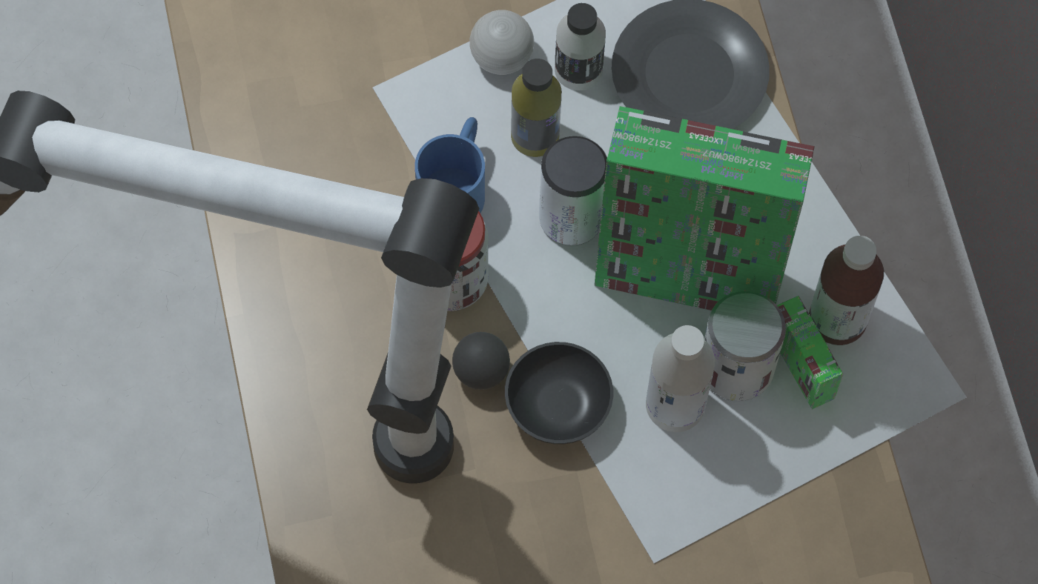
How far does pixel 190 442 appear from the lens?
10.408 ft

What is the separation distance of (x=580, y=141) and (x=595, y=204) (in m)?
0.065

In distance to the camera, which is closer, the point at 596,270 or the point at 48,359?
the point at 596,270

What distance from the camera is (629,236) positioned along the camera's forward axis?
2.431 meters

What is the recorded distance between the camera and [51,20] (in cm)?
340.7

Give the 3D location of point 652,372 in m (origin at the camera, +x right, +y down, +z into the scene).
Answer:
(0.126, 0.076, 2.415)

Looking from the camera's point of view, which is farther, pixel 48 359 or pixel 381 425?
pixel 48 359

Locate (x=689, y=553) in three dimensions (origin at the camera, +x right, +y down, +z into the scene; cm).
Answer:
(16.4, 25.1, 244.9)

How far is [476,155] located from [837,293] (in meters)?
0.390

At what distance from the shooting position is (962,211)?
3267 millimetres

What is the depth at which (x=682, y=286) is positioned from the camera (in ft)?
8.230

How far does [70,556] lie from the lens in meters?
3.113

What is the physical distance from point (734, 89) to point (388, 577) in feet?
2.064

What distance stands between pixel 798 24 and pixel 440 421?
1.162 m

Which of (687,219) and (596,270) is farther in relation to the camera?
(596,270)

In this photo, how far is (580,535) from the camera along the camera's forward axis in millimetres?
2455

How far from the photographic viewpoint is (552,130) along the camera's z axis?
257.0 centimetres
